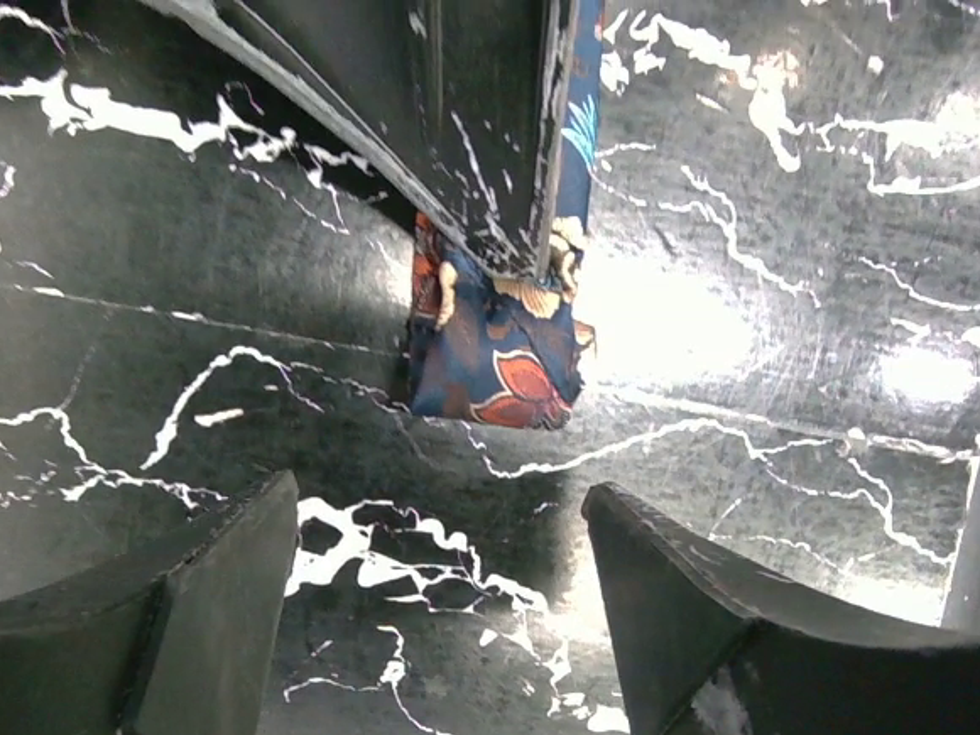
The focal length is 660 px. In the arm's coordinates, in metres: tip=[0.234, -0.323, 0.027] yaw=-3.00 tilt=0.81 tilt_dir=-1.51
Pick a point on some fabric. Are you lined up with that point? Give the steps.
Fabric: pixel (495, 345)
Going straight down, the gripper lands at: (442, 486)
Gap right in the image ≈ 0.009 m
Gap up in the image ≈ 0.033 m
Image right, in the arm's axes = (cos(yaw), sin(yaw)) = (cos(-3.00), sin(-3.00)) = (-0.990, -0.141)
Image up, in the arm's axes = (-sin(yaw), cos(yaw)) = (0.141, -0.990)
Move = gap right * image right + gap up * image up = 0.009 * (-0.990, -0.141) + 0.033 * (0.141, -0.990) = (-0.004, -0.034) m
New position = tip + move = (0.234, -0.323) + (-0.004, -0.034) = (0.230, -0.357) m
Distance to move = sqrt((-0.004)^2 + (-0.034)^2) = 0.034 m
Lined up (within 0.02 m)? 0.034 >= 0.02, so no
